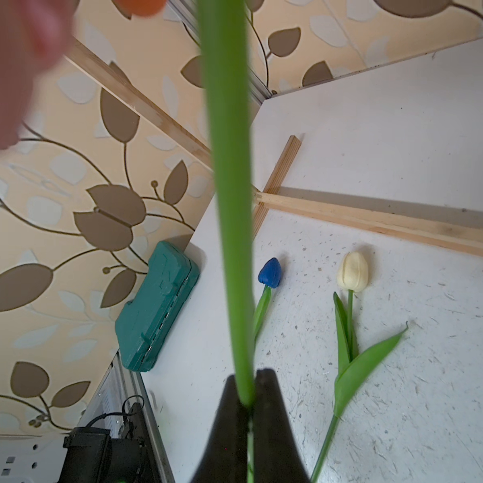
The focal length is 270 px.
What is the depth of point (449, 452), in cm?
21.5
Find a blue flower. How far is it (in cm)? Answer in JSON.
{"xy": [271, 272], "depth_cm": 40.2}
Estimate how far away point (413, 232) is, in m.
0.272
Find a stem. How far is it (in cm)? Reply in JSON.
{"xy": [335, 418], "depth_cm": 28.2}
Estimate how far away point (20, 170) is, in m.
0.546
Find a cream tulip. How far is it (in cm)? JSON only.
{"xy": [354, 269], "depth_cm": 30.4}
